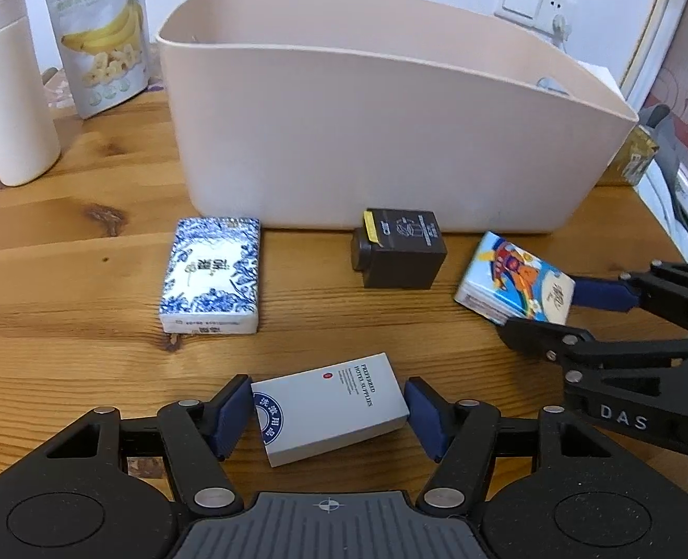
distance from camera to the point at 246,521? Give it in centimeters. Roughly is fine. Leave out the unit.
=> 5
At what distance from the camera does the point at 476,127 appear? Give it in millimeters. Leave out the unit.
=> 170
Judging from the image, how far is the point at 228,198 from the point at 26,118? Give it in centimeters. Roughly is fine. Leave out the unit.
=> 20
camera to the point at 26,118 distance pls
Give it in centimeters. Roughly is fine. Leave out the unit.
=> 20
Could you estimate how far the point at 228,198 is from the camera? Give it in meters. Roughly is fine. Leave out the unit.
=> 0.20
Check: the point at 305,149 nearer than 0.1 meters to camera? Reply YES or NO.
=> NO
